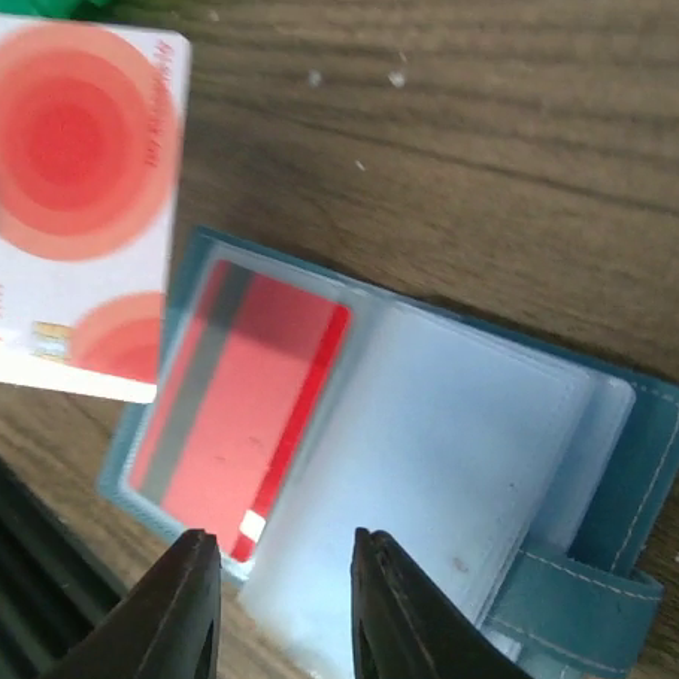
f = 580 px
The distance from the fingertips to the red-faced credit card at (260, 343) is 98 mm.
